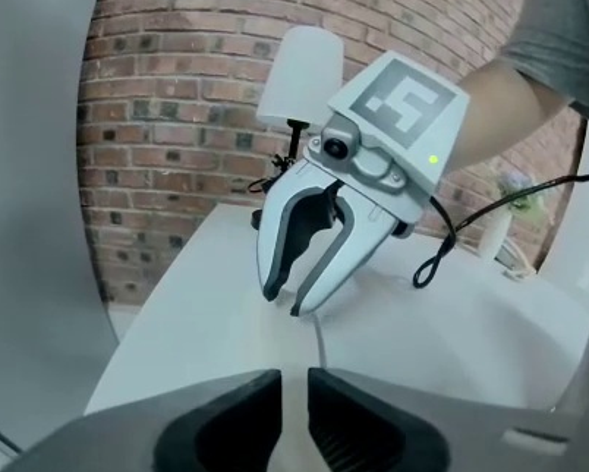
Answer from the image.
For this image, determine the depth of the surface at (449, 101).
~11.1 centimeters.

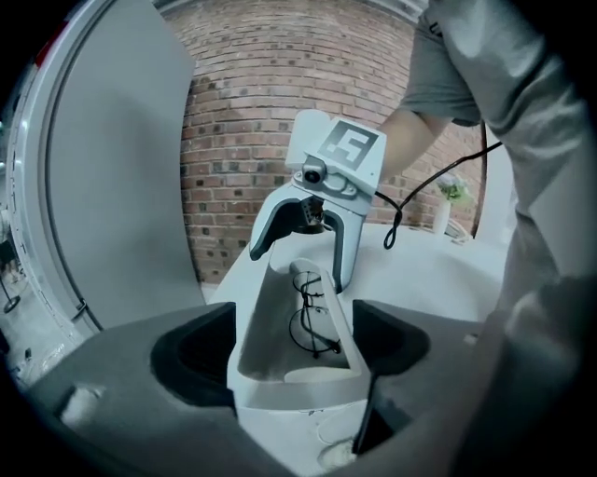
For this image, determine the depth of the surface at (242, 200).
~60.6 centimeters.

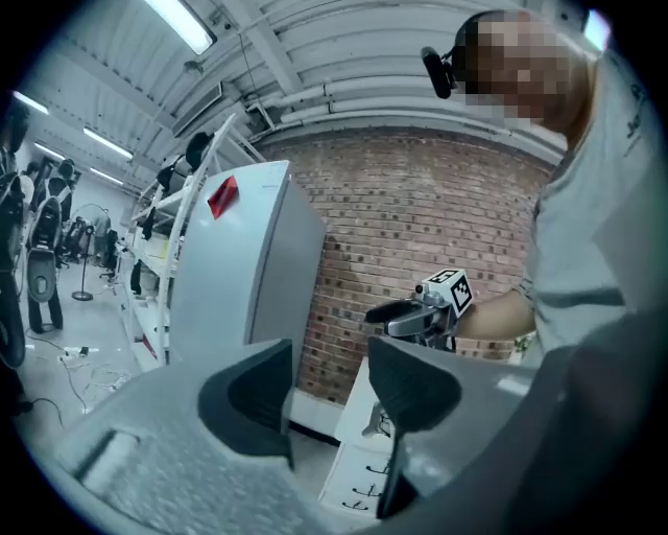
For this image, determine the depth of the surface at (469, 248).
~80.6 centimeters.

